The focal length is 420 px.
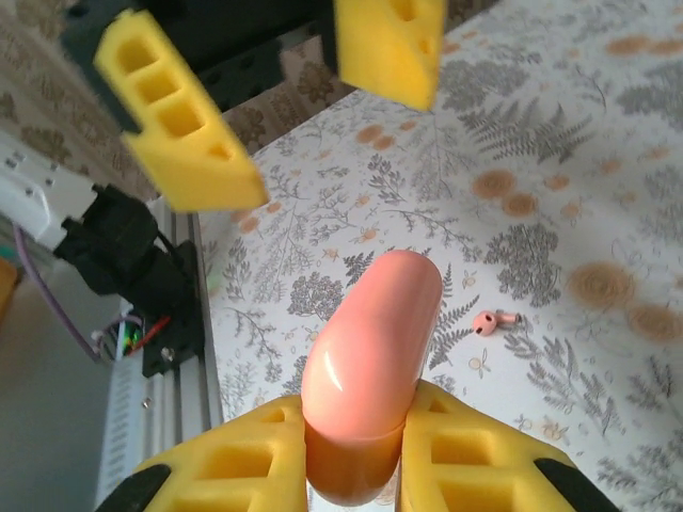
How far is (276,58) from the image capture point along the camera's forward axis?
181 millimetres

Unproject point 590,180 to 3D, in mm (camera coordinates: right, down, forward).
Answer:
(213, -65, 357)

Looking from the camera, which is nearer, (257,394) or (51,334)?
(257,394)

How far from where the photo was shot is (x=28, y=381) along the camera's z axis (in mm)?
525

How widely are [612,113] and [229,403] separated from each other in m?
0.449

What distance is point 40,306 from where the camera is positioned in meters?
0.650

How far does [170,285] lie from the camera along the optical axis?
1.517 ft

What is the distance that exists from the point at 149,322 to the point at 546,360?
1.349 feet

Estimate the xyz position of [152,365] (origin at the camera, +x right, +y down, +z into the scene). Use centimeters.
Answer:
(-20.0, 11.4, 43.1)

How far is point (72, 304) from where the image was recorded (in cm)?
61.2

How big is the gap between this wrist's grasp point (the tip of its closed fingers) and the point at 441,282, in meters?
0.039

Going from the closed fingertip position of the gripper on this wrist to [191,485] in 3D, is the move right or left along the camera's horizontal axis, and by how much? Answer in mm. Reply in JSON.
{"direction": "left", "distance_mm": 23}

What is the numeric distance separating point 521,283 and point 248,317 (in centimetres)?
26.3

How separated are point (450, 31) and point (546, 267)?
1.681ft

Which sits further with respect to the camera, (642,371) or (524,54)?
(524,54)

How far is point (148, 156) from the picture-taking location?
0.385 ft

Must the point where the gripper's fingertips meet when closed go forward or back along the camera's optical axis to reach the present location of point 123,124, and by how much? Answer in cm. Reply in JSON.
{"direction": "forward", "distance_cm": 2.2}

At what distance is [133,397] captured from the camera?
423 millimetres

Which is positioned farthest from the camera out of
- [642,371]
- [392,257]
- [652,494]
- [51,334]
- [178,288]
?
[51,334]

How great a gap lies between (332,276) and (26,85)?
0.535 metres

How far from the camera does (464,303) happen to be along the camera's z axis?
33.2 cm

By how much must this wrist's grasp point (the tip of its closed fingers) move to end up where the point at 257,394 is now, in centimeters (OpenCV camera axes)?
(-7.6, 8.4, 26.7)

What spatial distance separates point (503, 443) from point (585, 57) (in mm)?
544

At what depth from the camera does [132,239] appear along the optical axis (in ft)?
1.354

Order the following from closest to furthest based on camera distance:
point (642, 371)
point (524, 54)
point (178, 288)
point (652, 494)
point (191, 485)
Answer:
1. point (191, 485)
2. point (652, 494)
3. point (642, 371)
4. point (178, 288)
5. point (524, 54)

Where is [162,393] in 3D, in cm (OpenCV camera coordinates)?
(-18.0, 13.6, 40.9)
